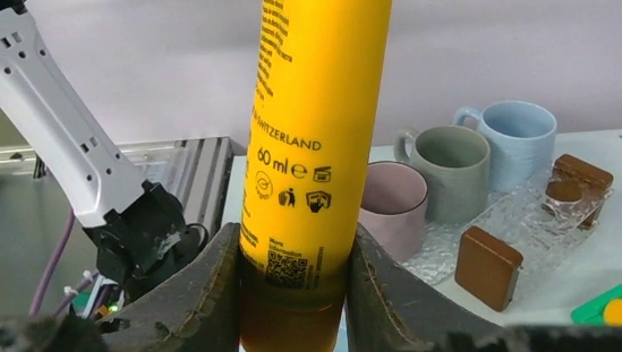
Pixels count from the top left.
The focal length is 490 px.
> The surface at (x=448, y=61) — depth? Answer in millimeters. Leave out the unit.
717
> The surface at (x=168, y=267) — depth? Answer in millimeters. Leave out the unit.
487
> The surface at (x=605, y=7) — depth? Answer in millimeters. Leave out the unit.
667
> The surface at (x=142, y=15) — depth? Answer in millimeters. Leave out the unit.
671
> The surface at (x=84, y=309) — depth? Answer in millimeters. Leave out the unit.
551
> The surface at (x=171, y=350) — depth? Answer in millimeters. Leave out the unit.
64
